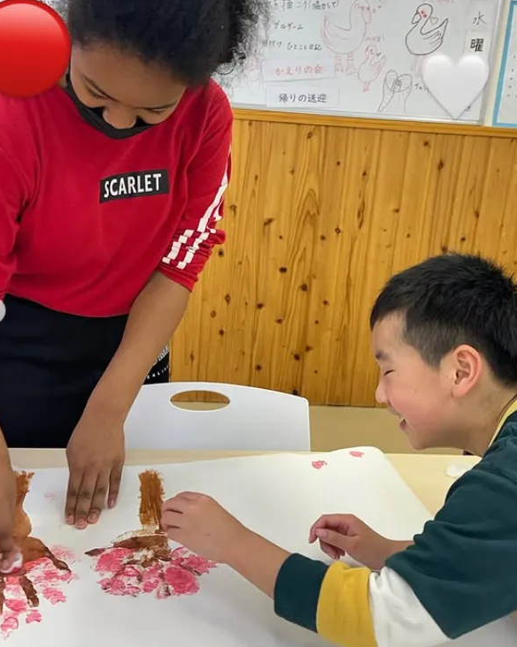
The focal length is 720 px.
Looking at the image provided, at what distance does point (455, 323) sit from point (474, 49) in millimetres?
1754

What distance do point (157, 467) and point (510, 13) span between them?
6.43 feet

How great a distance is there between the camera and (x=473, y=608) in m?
0.59

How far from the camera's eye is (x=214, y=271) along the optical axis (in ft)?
7.85

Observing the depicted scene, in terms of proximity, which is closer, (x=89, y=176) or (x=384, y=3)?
(x=89, y=176)

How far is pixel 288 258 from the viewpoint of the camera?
2.40 metres

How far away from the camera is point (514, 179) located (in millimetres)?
2377

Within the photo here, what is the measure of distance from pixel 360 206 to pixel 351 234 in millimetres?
98

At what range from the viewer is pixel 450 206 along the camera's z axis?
239 cm

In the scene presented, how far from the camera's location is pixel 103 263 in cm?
96

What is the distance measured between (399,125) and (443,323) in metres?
1.63

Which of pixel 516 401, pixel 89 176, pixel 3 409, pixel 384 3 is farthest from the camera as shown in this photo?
pixel 384 3

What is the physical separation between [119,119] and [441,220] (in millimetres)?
1819

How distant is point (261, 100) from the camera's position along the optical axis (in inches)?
88.2

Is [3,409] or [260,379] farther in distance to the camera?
[260,379]

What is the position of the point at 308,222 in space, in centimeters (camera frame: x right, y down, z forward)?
(17, -33, 237)

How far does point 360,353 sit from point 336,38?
1.03 metres

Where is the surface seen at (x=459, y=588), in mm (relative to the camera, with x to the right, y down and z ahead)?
(163, 215, 587)

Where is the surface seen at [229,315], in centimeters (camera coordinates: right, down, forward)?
(-10, -3, 244)

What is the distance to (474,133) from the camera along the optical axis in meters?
2.30

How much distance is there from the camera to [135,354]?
3.14ft

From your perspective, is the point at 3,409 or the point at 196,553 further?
the point at 3,409

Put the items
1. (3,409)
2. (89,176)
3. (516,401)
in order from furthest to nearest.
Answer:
1. (3,409)
2. (89,176)
3. (516,401)
